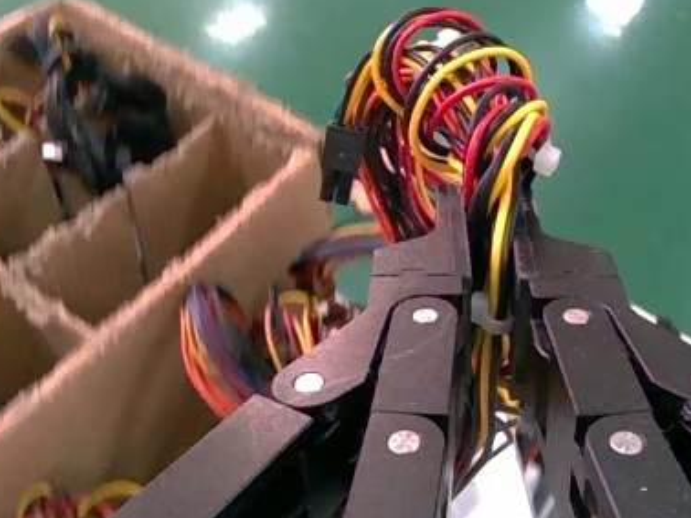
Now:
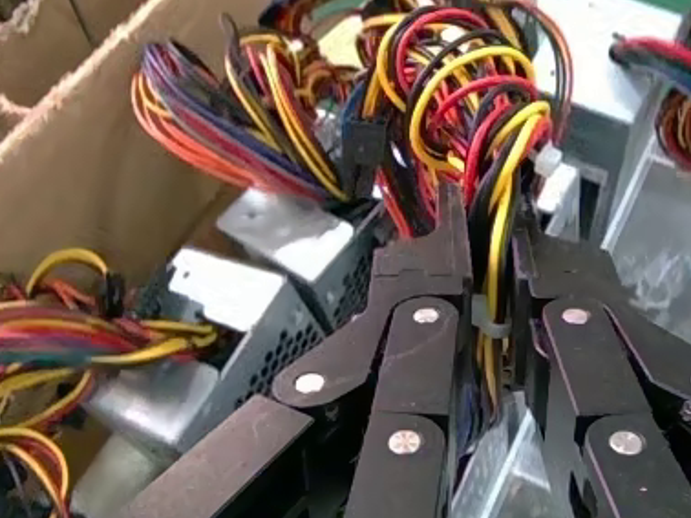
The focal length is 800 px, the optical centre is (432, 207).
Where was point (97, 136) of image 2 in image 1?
[138, 361]
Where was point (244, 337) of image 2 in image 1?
out of view
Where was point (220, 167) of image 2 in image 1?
hidden
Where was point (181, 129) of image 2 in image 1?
[220, 390]
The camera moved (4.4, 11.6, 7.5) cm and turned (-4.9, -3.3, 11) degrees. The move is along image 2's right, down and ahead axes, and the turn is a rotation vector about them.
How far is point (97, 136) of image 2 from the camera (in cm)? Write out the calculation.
Match in image 1: (138, 361)
Lens distortion: small
With the camera's turn undone = (138, 361) rotated by (4.9, 3.3, -11) degrees = (220, 336)
Shift in y = 336 − 136 = 200 px
Pixels from centre = 336 − 207 = 129 px
Depth = (focal length × move down − pixels from centre × move ahead) ÷ shift = (800 × 11.6 − 129 × 7.5) ÷ 200 = (9280 − 967.5) ÷ 200 = 8312.5 ÷ 200 = 41.6 cm
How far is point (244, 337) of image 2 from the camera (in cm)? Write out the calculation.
Match in image 1: out of view, so can't triangulate
Estimated depth ≈ 34.5 cm
